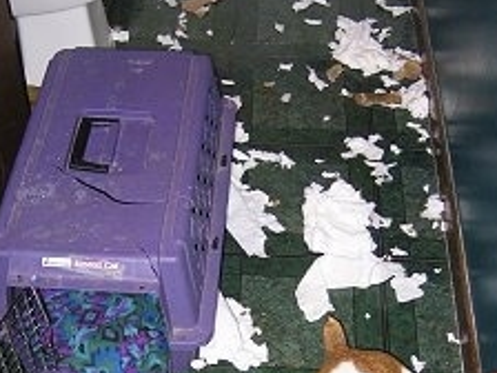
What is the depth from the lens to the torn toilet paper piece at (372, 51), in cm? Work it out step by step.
Edges: (335, 24), (420, 61)
Real size across the view: about 28.8 cm
Size in the image = sqrt((420 - 335)^2 + (61 - 24)^2) = 93 px
Focal length: about 870 px
Distance from the camera = focal length * real size / size in the image = 870 * 28.8 / 93 = 269.4 cm
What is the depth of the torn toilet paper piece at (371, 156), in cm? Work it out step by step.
Edges: (343, 140), (392, 176)
Real size across the view: about 17.1 cm
Size in the image = sqrt((392 - 343)^2 + (176 - 140)^2) = 61 px
Distance from the camera = focal length * real size / size in the image = 870 * 17.1 / 61 = 243.9 cm
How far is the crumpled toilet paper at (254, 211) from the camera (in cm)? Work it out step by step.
Edges: (232, 166), (283, 231)
Real size across the view: about 21.8 cm
Size in the image = sqrt((283 - 232)^2 + (231 - 166)^2) = 83 px
Distance from the camera = focal length * real size / size in the image = 870 * 21.8 / 83 = 228.5 cm
